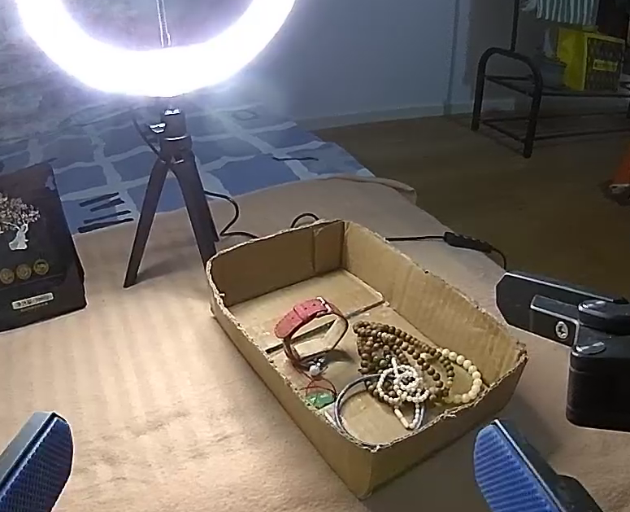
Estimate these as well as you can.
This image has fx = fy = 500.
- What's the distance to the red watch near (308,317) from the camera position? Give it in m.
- About 0.405 m
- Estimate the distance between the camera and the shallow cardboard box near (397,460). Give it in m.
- About 0.310 m
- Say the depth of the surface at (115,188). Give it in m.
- About 0.782 m
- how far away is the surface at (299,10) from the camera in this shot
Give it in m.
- About 1.749 m
